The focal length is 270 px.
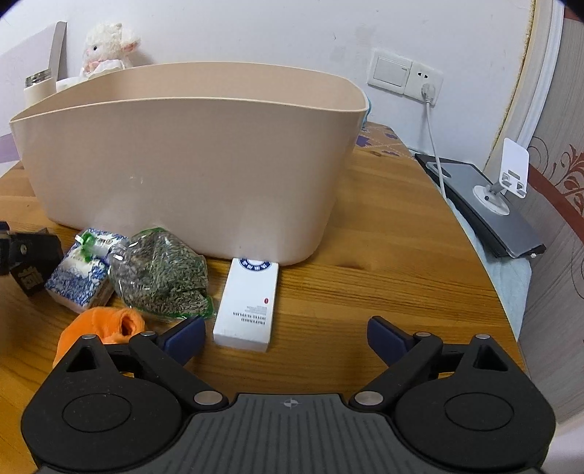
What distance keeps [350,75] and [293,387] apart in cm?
59.5

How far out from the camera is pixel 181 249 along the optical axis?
159mm

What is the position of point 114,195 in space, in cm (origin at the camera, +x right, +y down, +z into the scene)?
(-11.5, -4.0, 15.2)

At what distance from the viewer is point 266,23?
1.351ft

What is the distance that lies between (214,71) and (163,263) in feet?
0.808

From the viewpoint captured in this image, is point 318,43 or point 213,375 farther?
point 318,43

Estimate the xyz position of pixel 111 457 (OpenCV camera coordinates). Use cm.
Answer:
(-3.3, 3.8, 3.2)

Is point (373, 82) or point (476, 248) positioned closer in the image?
point (476, 248)

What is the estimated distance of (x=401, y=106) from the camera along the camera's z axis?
20.61 inches

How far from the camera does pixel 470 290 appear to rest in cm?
21.4

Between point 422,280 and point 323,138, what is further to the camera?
point 422,280

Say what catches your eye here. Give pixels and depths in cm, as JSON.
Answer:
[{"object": "blue-and-white packet", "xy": [79, 272], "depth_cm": 14.4}, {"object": "orange cloth", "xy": [104, 326], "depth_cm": 12.0}, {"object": "beige bin", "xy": [190, 160], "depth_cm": 12.9}, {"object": "white box", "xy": [248, 305], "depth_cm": 15.9}]

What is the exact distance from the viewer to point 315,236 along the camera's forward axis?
0.182 m

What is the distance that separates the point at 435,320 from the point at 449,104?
587mm

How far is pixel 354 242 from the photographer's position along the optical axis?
0.237 metres

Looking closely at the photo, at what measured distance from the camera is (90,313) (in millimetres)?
121

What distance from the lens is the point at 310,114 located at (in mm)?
109

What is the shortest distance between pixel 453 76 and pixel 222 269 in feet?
2.156
